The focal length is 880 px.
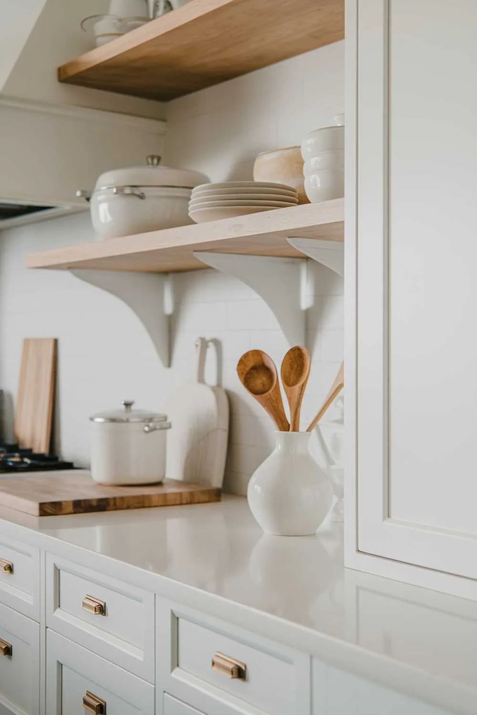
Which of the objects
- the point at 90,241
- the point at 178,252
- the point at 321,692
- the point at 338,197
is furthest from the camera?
the point at 90,241

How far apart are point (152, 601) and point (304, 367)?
1.87 feet

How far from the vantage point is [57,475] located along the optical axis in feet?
8.31

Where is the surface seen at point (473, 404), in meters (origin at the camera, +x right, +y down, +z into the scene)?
(0.34, 0.07, 1.25)

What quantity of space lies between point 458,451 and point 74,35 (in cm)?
180

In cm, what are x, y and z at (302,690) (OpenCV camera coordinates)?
(9, 45, 118)

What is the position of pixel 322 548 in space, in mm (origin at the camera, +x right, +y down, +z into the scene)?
(157, 358, 1646)

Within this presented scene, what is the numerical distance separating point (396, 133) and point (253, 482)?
76 centimetres

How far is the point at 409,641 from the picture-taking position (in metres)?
1.10

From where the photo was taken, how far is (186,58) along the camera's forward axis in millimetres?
2252

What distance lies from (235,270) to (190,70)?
67 cm

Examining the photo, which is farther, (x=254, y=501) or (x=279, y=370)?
(x=279, y=370)

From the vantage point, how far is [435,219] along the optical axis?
51.3 inches

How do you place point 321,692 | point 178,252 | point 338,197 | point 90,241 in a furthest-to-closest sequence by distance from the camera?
point 90,241, point 178,252, point 338,197, point 321,692

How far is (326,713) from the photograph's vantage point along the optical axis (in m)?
1.15

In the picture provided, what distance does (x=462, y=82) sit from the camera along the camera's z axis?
126 centimetres

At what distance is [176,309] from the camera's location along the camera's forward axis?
101 inches

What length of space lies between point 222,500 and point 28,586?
554 millimetres

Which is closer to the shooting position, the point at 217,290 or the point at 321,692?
the point at 321,692

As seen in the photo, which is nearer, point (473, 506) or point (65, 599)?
point (473, 506)

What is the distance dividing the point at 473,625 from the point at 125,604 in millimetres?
653

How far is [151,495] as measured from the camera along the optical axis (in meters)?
2.13

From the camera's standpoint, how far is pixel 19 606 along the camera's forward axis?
74.9 inches
